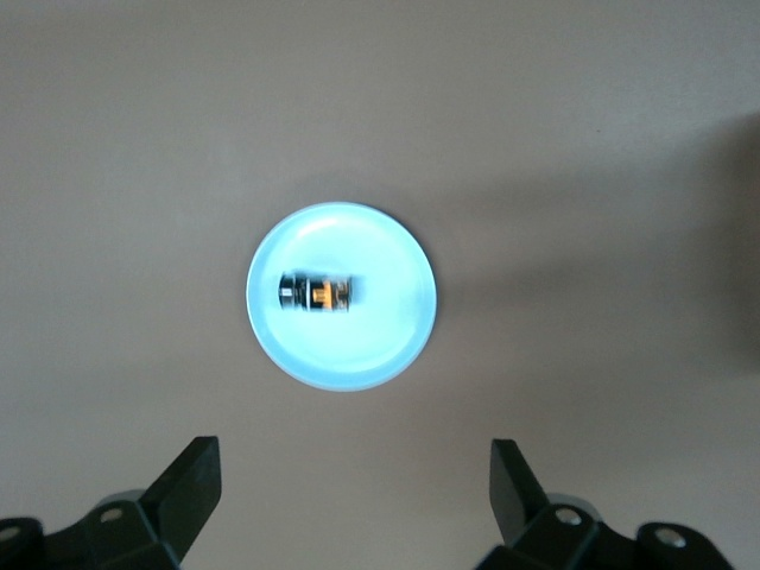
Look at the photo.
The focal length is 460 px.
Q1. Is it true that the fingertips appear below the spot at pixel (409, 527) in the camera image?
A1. No.

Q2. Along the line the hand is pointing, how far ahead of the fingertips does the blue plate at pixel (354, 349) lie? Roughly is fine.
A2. Around 31 centimeters to go.

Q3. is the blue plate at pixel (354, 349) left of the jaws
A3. yes

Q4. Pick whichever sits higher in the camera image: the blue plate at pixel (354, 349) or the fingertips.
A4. The blue plate at pixel (354, 349) is higher in the camera image.

